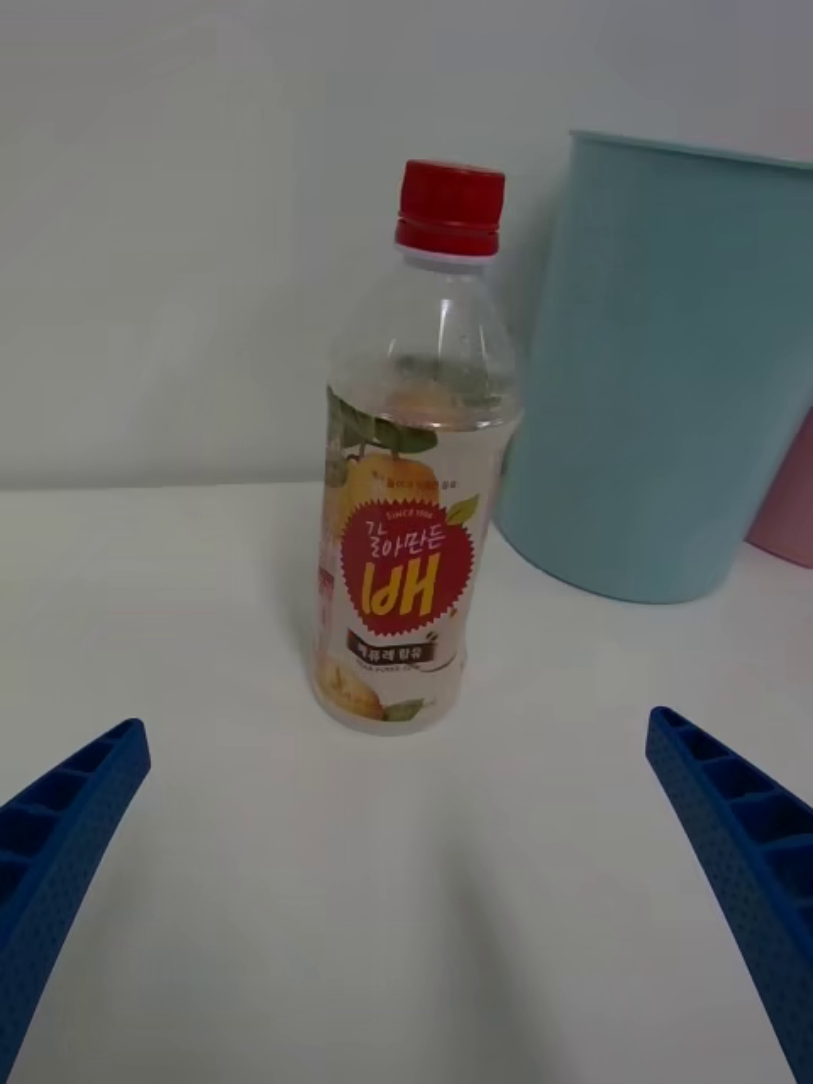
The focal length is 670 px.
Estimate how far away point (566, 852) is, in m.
0.240
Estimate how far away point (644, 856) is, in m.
0.241
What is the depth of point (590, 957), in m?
0.207
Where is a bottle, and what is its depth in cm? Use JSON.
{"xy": [412, 476], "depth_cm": 21.6}
